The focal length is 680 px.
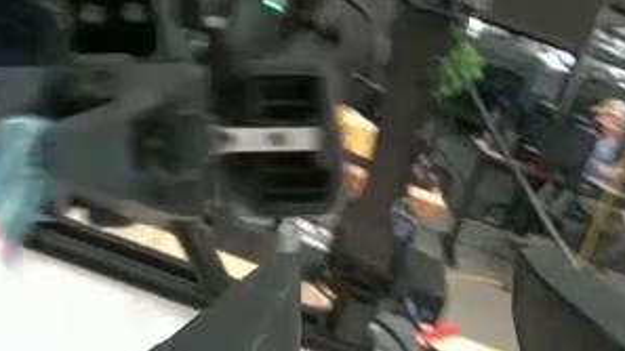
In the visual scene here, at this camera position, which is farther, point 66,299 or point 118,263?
point 118,263

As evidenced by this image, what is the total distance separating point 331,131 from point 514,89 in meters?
4.21

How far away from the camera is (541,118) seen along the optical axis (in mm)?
4127

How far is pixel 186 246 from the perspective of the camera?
70.7 cm

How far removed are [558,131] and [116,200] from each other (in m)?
4.10

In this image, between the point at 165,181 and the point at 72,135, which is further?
the point at 165,181

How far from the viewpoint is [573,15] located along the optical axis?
162.38 inches

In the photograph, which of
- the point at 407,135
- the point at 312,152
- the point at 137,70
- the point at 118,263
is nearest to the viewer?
the point at 137,70

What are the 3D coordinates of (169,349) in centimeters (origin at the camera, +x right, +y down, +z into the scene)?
(-1.5, 1.8, 7.4)

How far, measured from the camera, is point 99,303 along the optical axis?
2.180 feet

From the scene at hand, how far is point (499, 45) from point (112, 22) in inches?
164.23

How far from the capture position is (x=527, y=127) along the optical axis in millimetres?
4080

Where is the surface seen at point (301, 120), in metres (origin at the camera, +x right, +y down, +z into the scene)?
(-0.004, -0.022, 0.280)

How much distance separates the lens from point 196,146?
0.26 meters

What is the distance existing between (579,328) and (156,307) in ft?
2.12

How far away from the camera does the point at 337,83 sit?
275 mm

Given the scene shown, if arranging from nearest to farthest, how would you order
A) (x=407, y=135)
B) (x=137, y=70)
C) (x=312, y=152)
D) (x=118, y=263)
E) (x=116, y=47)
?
(x=137, y=70) < (x=312, y=152) < (x=116, y=47) < (x=407, y=135) < (x=118, y=263)

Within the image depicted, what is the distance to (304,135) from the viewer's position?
27.4 centimetres

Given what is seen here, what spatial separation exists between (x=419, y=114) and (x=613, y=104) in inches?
158.32

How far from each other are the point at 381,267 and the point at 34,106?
482mm

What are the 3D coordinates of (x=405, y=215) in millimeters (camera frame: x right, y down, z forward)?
(92, 39, 671)

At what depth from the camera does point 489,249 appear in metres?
4.51
